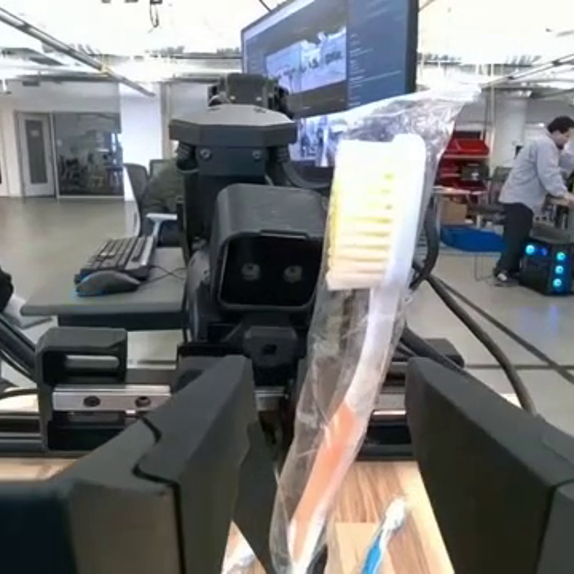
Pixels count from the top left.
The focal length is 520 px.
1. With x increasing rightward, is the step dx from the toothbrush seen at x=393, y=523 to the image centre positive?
no
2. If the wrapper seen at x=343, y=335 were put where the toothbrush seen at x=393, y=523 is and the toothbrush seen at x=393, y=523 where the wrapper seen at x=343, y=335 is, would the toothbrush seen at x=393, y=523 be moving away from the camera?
no
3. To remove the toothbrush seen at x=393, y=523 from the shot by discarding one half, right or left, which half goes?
right
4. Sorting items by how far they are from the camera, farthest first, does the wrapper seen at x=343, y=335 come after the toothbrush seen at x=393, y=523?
yes
